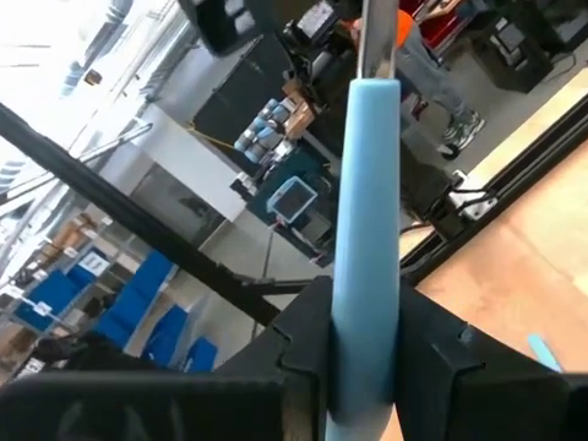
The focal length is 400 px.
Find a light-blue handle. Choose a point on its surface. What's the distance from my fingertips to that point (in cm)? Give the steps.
Where the fingertips would meet: pixel (352, 291), depth ≈ 10.9 cm
Light-blue handle: pixel (365, 305), depth ≈ 7.8 cm
Ahead = object depth − fingertip depth = 7.8 − 10.9 = -3.1 cm
Right of the fingertips ≈ 0.0 cm
Down from the fingertips ≈ -0.2 cm
Straight-line distance = √(ahead² + right² + down²) = √((-3.1)² + 0.0² + (-0.2)²) = 3.1 cm
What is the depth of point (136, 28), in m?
4.047
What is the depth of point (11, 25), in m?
3.388
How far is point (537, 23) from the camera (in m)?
2.588
